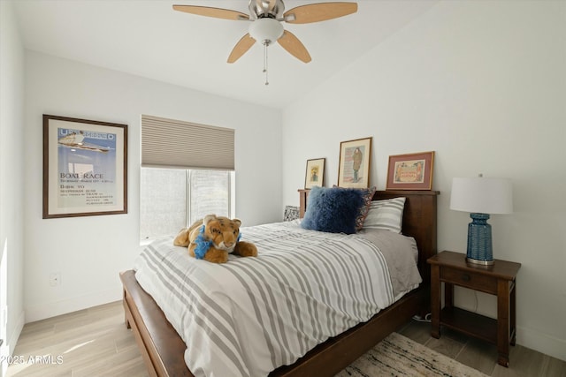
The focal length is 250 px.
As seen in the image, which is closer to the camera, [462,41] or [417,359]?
[417,359]

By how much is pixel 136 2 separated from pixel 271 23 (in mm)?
1081

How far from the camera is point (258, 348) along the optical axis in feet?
3.62

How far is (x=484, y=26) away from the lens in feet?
6.78

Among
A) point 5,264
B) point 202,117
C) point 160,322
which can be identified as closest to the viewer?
point 160,322

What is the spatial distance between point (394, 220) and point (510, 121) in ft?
3.77

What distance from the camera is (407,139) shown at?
8.40 ft

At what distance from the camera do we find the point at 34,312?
2250mm

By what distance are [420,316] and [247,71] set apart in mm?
3026

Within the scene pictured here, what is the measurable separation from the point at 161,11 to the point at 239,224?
5.97ft

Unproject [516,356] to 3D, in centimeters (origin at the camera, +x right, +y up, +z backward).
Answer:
(164, -118, -178)

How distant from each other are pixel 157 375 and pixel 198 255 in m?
0.57

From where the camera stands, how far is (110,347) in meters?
1.89

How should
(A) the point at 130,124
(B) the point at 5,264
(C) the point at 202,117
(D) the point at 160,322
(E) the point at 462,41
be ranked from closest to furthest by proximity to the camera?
(D) the point at 160,322
(B) the point at 5,264
(E) the point at 462,41
(A) the point at 130,124
(C) the point at 202,117

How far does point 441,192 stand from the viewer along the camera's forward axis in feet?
7.66

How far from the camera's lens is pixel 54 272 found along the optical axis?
2.35 metres

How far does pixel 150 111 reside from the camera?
2.85 metres

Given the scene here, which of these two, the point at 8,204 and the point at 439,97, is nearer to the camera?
the point at 8,204

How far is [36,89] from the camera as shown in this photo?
2271 millimetres

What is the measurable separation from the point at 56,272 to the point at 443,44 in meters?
4.14

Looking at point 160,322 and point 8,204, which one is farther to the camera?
point 8,204

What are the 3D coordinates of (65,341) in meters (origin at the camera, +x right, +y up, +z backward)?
(-1.69, -1.19, -1.97)

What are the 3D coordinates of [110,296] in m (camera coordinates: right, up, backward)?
(-1.79, -1.12, -2.62)
